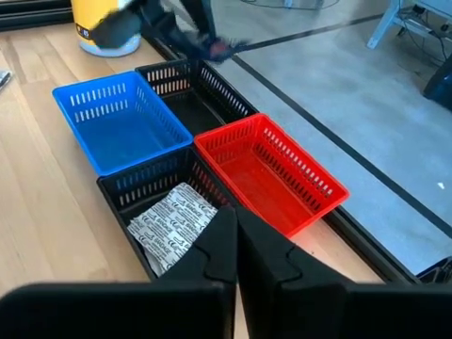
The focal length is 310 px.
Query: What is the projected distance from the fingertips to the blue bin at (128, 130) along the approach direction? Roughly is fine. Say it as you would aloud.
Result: Thirty-one centimetres.
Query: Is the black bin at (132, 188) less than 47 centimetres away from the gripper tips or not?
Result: Yes.
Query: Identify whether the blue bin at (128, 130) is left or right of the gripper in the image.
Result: Left.
